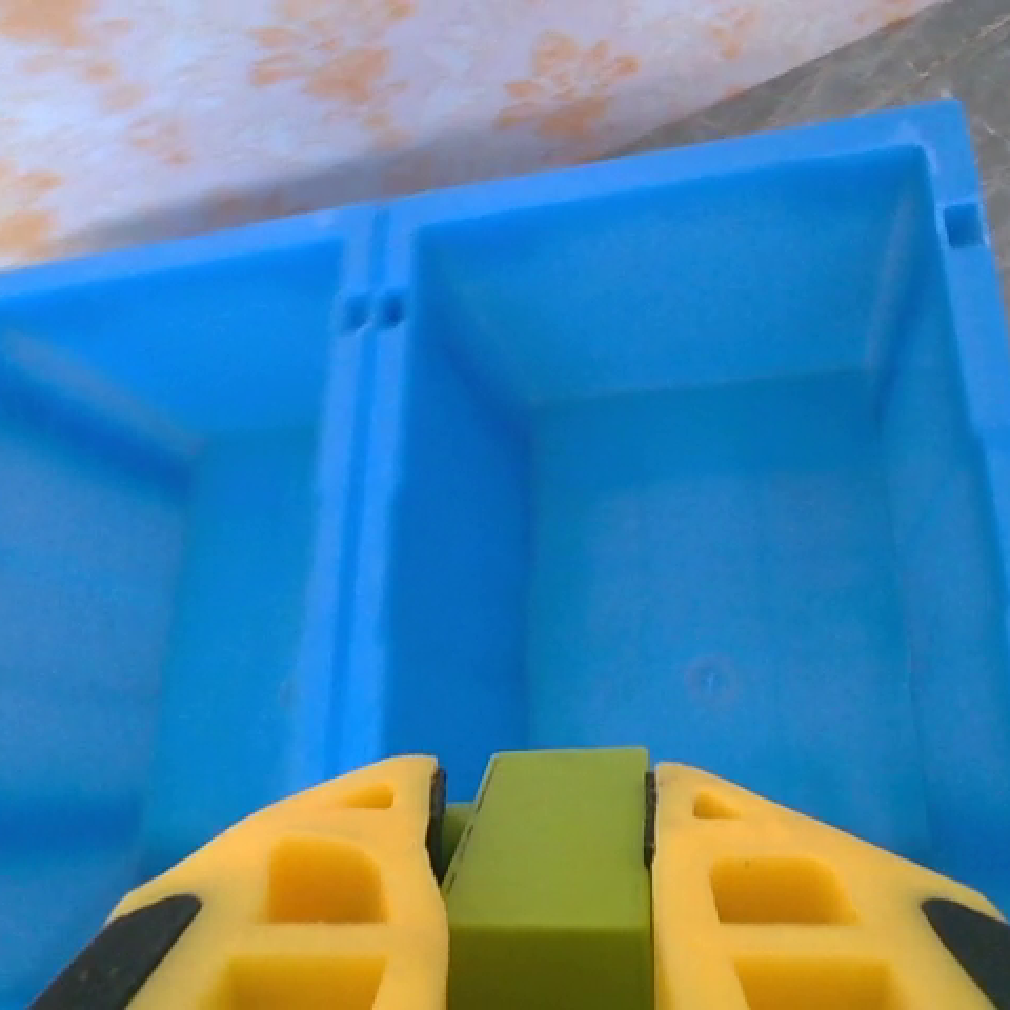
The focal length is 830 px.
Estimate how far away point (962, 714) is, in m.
0.200
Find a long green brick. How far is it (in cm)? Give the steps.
Location: (546, 889)
Endpoints: (445, 879), (649, 879)
Apparent span = 649 - 445 = 204 px
Actual span ~ 1.7 cm
Depth = focal length * actual span / apparent span = 830 * 1.7 / 204 = 6.9 cm
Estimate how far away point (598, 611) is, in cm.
29.0
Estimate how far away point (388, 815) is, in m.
0.077
